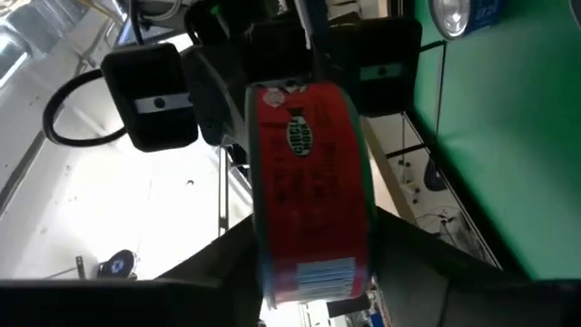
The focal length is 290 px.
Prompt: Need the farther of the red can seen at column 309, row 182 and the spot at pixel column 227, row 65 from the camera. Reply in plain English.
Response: Probably the spot at pixel column 227, row 65.

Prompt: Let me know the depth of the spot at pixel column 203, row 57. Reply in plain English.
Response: Looks like 0.15 m.

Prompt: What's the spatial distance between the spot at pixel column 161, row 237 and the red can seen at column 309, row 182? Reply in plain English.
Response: ~3.47 m

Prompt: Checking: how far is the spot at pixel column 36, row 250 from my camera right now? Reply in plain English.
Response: Close to 2.00 m.

